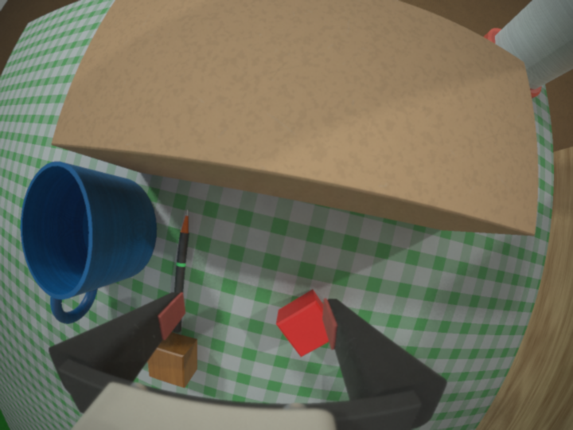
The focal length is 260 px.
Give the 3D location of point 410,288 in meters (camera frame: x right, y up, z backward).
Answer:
(0.097, -0.058, -0.179)

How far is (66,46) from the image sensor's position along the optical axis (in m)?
0.196

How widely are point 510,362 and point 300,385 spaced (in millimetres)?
241

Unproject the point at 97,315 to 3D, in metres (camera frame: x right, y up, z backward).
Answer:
(-0.183, -0.097, -0.186)

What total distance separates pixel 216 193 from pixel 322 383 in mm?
176

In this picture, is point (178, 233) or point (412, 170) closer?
point (412, 170)

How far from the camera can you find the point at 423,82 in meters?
0.086

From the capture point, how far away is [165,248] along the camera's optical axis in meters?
0.185

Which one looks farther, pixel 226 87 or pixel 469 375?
pixel 469 375

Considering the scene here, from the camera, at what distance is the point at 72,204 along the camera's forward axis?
16.6 cm

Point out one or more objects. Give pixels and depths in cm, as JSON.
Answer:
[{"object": "mug", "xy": [68, 233], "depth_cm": 16.4}, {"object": "pen", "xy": [181, 262], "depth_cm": 17.8}, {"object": "block", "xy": [174, 360], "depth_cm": 15.2}, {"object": "box", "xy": [313, 107], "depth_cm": 8.7}, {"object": "cube", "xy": [303, 323], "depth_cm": 15.1}]

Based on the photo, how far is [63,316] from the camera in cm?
12.8

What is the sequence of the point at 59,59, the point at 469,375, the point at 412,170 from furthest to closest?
the point at 59,59, the point at 469,375, the point at 412,170

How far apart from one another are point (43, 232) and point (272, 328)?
19.9 centimetres

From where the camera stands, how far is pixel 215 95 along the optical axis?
88mm

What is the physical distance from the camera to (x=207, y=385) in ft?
0.598

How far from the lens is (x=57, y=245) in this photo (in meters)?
0.149

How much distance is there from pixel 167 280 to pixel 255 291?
2.86 inches
